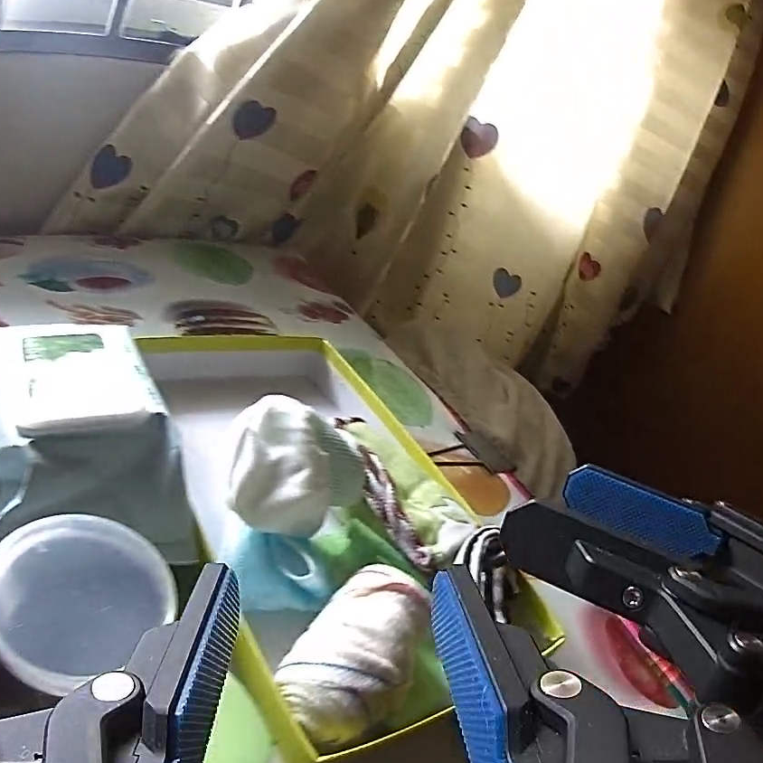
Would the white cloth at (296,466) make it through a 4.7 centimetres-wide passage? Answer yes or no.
no
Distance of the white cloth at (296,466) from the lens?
25.3 centimetres
